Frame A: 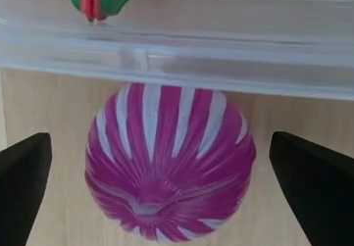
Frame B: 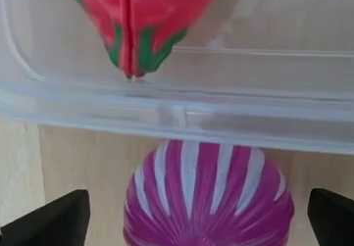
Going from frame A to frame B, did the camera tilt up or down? up
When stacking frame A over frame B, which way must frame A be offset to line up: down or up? down
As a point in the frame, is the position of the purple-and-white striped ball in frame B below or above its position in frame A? below
